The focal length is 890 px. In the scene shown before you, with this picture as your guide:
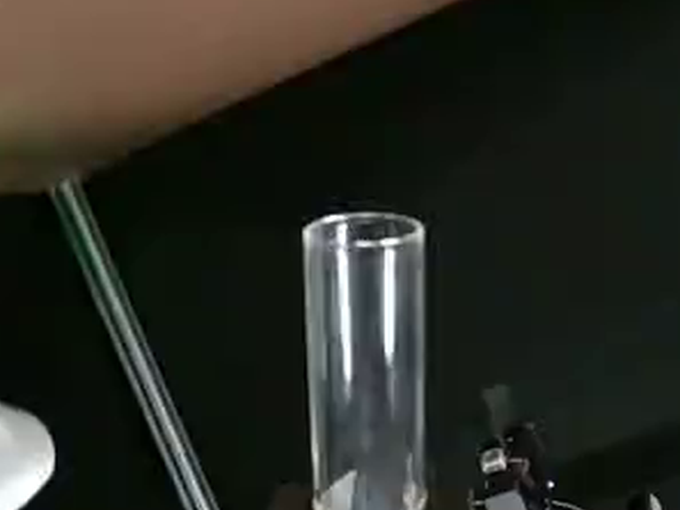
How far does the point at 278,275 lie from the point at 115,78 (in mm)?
542

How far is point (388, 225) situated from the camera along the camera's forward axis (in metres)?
0.133

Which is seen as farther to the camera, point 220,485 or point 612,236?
point 220,485

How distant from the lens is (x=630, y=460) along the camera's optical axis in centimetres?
137.1

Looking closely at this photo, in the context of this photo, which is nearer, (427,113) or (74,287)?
(427,113)

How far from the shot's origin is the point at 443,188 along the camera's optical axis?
1.393 metres

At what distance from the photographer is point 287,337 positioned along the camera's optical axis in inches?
59.39

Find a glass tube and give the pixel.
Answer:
(365,440)

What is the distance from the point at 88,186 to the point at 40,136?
41.6cm

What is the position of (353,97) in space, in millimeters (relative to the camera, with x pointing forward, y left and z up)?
(1414, -24, 251)

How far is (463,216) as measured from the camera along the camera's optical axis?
1390 mm

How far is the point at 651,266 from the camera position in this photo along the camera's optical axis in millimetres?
1315

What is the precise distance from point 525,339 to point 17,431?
2.525 feet

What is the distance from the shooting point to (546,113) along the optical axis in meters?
1.328

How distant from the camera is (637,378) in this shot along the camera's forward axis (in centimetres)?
134.9

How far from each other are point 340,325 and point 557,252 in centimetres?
127.0

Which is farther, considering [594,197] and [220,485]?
[220,485]

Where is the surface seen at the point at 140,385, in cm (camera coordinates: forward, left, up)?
(156.7, 33.8, -22.4)
